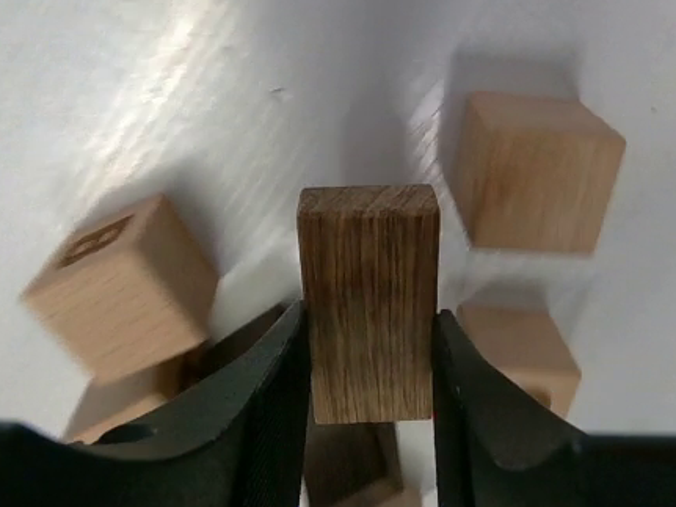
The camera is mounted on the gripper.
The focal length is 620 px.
The estimated width of the plain tan cube @ 126,292 is four centimetres.
The true width of the light brown block @ 541,159 is four centimetres.
The distance from the camera to the light brown block @ 541,159 comes out to fourteen centimetres.
Straight-line distance, the plain tan cube @ 126,292 to the light brown block @ 541,159: ten centimetres.
